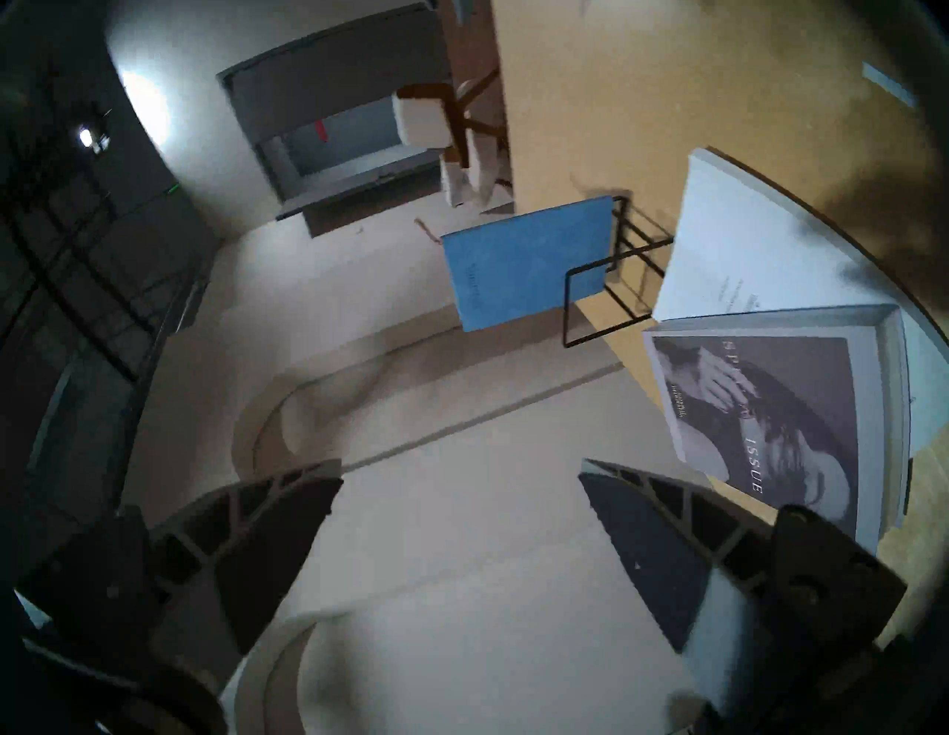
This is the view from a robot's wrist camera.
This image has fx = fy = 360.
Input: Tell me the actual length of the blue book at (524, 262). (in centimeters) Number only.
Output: 22.0
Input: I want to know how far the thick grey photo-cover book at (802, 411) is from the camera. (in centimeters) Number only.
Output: 22.3
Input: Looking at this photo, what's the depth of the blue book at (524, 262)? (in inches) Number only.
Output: 17.8
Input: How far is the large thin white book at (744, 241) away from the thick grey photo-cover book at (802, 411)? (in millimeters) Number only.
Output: 147
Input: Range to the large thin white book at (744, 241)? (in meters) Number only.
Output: 0.273
